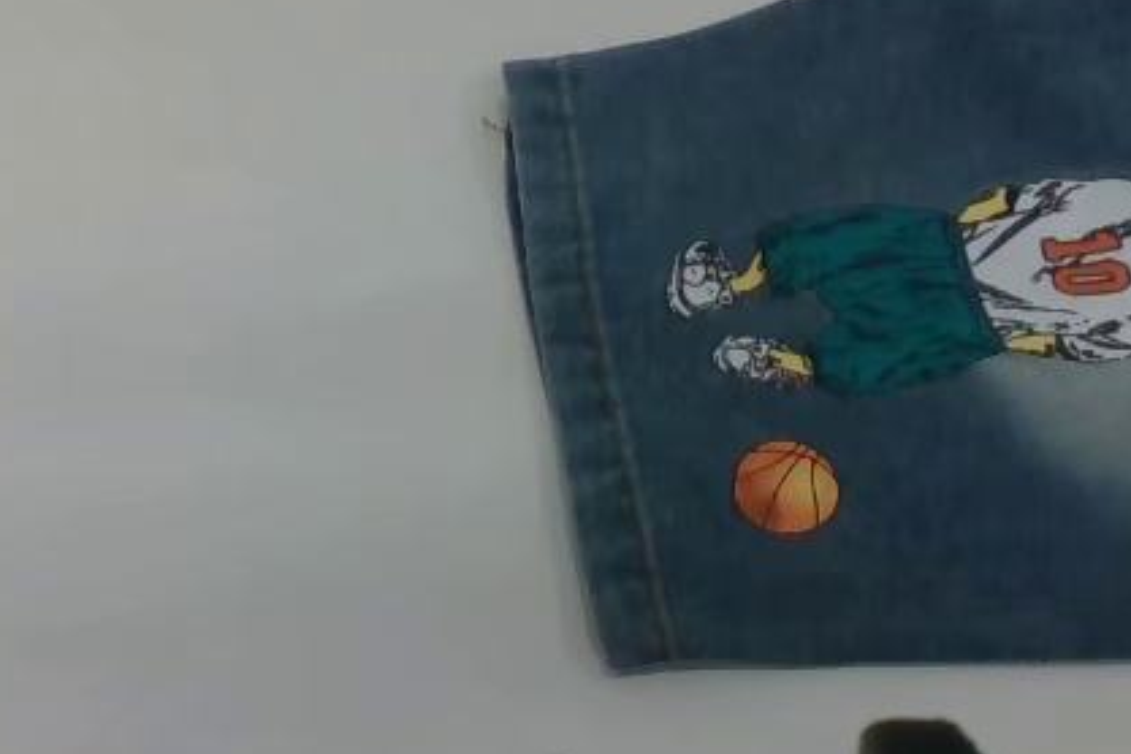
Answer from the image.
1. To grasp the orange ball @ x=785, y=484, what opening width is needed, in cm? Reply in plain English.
The orange ball @ x=785, y=484 measures 2.5 centimeters across.
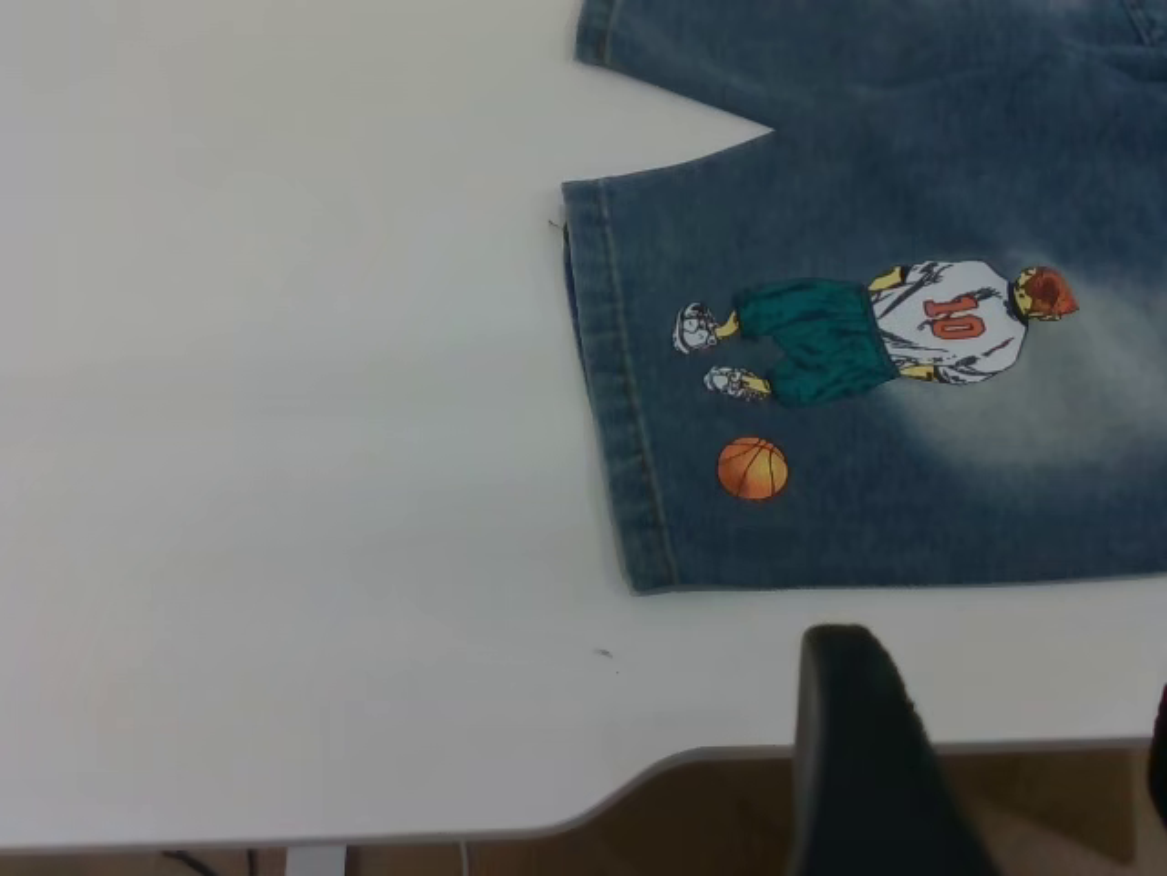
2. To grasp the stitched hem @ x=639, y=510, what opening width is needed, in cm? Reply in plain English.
The stitched hem @ x=639, y=510 measures 1.7 centimeters across.
